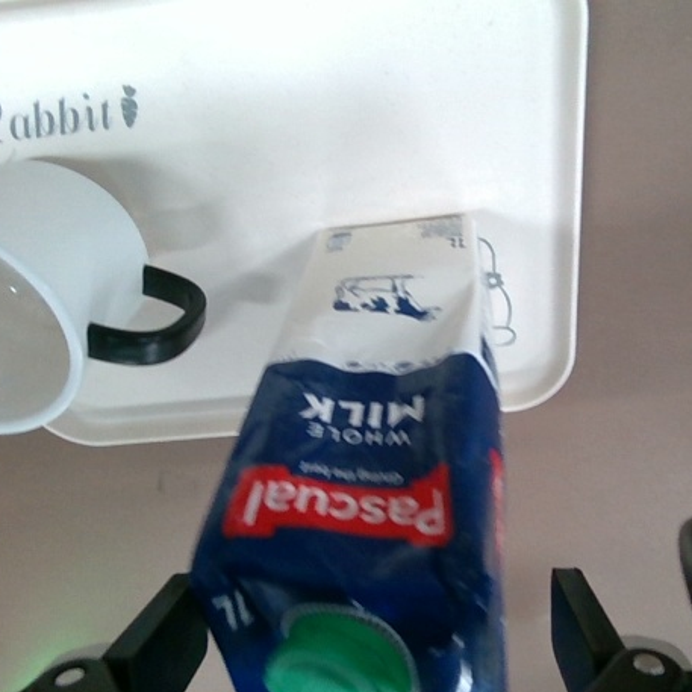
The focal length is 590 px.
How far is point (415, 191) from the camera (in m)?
0.267
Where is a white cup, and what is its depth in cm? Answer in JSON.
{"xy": [41, 271], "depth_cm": 20.2}
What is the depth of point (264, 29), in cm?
23.2
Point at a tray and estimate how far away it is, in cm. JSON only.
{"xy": [256, 129], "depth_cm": 25.3}
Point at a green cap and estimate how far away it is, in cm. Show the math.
Position in the image: (341, 670)
Edges: (267, 667), (412, 667)
Size in the image = 412 - 267 = 145 px
Physical size ≈ 3.2 cm
Depth = focal length * physical size / size in the image = 590 * 3.2 / 145 = 13.0 cm
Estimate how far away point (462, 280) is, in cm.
22.4
